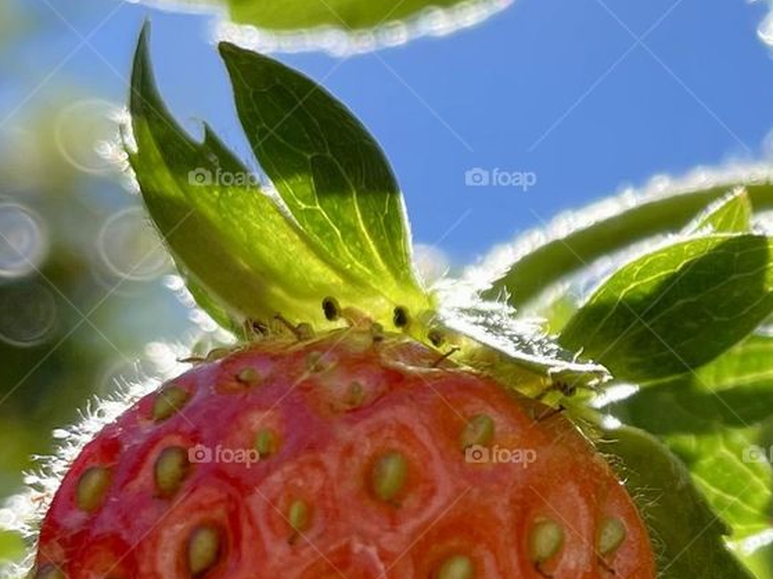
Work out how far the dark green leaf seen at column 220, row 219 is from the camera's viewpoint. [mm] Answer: 97
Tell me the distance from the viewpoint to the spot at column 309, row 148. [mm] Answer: 94
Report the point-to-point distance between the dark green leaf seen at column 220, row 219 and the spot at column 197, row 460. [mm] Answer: 9
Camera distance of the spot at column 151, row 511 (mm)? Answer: 95
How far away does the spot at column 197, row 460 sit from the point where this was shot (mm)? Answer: 95
